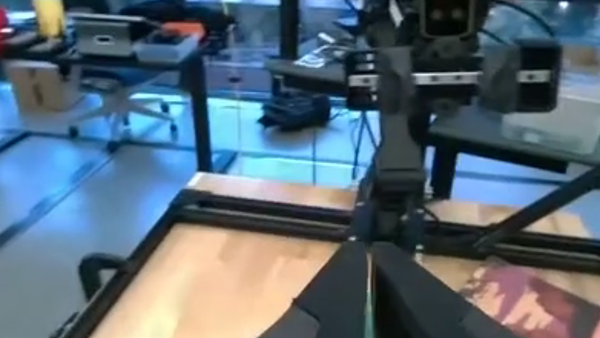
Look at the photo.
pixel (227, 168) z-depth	285.8 centimeters
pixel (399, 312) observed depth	7.5 centimeters
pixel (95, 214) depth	249.4 centimeters
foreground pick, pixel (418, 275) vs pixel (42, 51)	pixel (418, 275)
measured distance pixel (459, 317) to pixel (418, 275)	1.6 centimeters
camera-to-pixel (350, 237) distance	82.6 centimeters
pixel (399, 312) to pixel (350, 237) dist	75.9 centimeters
